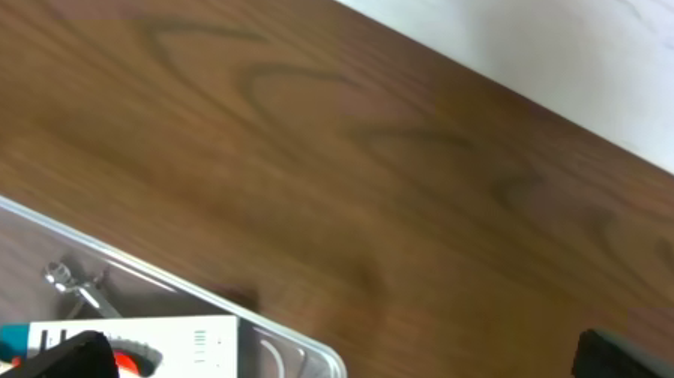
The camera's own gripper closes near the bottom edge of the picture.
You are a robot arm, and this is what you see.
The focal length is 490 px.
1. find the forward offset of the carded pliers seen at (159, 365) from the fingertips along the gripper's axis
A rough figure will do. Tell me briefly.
About 17 centimetres along the axis.
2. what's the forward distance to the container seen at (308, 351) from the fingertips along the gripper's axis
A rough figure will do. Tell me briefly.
Around 22 centimetres to go.
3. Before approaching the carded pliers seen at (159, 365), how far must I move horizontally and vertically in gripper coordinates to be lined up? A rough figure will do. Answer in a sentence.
Go 12 centimetres to the left and 16 centimetres down.
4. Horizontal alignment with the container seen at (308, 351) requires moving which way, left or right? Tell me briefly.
left
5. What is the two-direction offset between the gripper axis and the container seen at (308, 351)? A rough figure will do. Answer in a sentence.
Aligning the claw with the container seen at (308, 351) in gripper coordinates takes 2 centimetres to the left and 20 centimetres down.
